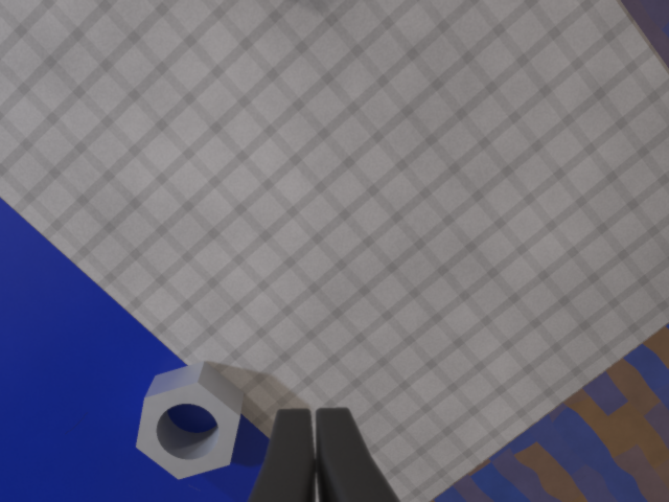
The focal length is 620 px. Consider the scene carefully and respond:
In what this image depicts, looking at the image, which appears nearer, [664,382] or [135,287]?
[135,287]

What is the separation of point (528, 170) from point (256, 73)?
9.4cm

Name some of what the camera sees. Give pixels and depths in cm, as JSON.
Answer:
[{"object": "nut", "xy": [180, 442], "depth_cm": 21.4}]

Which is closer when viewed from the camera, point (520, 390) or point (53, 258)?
point (53, 258)

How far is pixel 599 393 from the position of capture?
1.304 metres

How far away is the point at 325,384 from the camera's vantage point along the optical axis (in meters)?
0.221

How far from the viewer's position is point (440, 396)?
22.5 cm

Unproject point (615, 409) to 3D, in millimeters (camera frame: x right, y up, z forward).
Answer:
(580, -328, 1316)

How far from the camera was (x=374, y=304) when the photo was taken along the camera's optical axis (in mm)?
215

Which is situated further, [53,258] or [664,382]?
[664,382]

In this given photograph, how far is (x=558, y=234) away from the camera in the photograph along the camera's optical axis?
0.213m

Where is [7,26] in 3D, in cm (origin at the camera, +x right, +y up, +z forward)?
(-10.1, 6.9, 18.5)

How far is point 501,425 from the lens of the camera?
23.0cm

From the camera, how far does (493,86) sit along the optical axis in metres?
0.200

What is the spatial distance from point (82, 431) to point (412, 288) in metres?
0.130

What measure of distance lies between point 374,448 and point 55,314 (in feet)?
0.406

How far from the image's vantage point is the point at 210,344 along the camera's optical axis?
0.704ft

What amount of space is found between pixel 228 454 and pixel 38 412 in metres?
0.072
